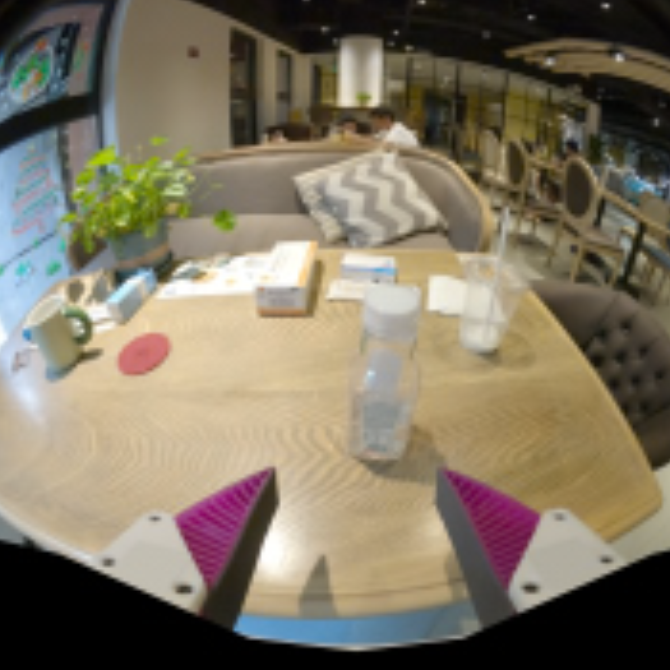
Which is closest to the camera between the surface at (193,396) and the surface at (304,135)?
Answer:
The surface at (193,396).
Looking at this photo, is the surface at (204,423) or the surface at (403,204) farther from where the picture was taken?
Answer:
The surface at (403,204).
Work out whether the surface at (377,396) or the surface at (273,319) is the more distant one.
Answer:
The surface at (273,319).
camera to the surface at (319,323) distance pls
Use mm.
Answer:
Approx. 475 millimetres.
